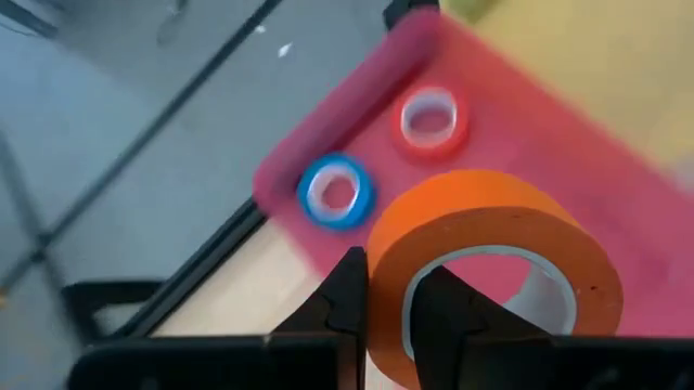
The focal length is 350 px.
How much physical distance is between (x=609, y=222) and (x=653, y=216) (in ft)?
0.077

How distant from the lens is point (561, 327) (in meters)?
0.088

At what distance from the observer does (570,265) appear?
80 mm

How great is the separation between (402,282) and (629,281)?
0.227 meters

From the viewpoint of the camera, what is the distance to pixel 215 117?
1.337 metres

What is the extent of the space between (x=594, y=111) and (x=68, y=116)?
7.046 ft

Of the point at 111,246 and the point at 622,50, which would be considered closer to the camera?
the point at 622,50

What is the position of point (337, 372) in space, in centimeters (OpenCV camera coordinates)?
(-0.1, 1.9, 3.8)

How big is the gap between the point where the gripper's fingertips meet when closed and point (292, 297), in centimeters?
21.6

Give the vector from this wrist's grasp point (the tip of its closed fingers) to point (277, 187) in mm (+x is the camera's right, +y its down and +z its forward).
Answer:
(-68, -28, 170)

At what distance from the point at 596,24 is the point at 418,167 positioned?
6.73 inches

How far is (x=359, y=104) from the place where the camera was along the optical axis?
0.283 meters

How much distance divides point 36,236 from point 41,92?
2.534 feet

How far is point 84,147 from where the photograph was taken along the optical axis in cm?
161.3

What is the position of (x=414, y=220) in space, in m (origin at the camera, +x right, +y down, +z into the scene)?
(0.015, 0.005, 0.081)

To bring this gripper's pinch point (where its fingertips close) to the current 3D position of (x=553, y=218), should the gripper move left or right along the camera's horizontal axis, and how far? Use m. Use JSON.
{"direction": "right", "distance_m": 0.034}

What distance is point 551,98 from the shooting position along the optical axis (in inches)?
8.67

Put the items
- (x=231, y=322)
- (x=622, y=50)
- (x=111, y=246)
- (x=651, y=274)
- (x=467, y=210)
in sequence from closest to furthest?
(x=467, y=210)
(x=651, y=274)
(x=622, y=50)
(x=231, y=322)
(x=111, y=246)

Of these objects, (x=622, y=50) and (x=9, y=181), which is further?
(x=9, y=181)

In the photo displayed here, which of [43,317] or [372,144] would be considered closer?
[372,144]

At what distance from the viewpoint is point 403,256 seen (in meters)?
0.081

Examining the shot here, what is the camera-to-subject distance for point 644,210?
0.753 feet

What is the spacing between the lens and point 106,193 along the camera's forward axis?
1.487m

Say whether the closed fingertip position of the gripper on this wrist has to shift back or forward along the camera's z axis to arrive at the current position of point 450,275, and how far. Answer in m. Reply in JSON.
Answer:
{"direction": "back", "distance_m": 0.026}

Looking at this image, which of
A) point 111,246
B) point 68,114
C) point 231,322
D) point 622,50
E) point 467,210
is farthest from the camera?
point 68,114

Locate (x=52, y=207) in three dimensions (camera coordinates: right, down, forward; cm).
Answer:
(-137.3, 4.0, 160.5)

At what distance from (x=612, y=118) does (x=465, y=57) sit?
0.113 meters
